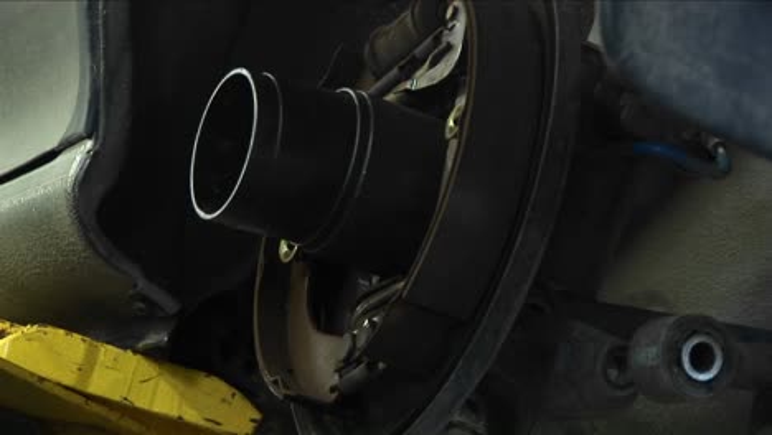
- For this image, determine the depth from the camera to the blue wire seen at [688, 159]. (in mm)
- About 1115 mm.
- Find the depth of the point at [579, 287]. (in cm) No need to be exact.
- About 116 cm.
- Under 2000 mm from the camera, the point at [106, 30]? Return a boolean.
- True
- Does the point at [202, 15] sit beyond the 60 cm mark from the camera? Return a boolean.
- True
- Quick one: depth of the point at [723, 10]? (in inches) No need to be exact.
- About 38 in.
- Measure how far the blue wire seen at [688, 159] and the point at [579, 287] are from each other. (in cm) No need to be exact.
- About 13 cm.
